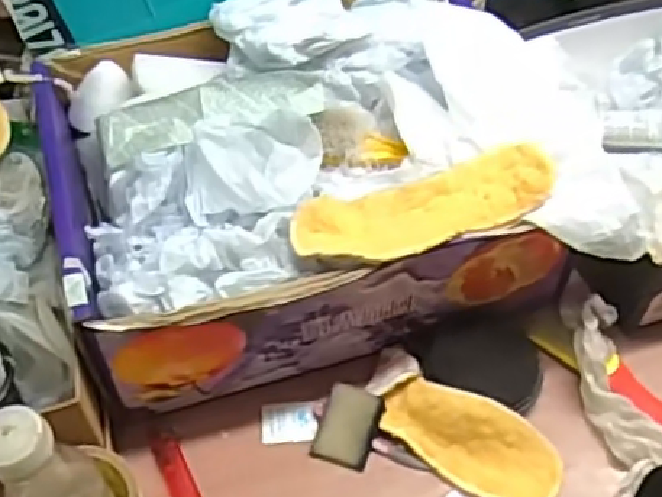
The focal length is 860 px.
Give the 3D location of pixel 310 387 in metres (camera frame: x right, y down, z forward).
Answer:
(-0.017, 0.116, 0.716)

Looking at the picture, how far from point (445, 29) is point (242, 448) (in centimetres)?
37.5

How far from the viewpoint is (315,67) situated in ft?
2.382

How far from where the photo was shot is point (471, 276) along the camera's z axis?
683 millimetres

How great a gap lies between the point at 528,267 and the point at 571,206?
8.7cm

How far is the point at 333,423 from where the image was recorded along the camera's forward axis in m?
0.679

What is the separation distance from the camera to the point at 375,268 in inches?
24.35

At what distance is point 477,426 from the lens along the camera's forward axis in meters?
0.668

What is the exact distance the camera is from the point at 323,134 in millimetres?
691

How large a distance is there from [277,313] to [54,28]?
0.336 metres

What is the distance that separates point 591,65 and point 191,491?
1.924ft

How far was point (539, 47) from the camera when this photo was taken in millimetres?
710

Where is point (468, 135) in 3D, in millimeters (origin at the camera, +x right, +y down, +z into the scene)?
(107, -88, 671)

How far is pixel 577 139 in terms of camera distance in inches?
25.96

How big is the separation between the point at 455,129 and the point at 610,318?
199mm

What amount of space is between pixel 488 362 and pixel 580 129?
0.199 meters

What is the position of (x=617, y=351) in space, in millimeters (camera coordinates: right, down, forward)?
(240, 86, 721)

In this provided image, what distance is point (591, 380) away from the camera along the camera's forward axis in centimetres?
68.9
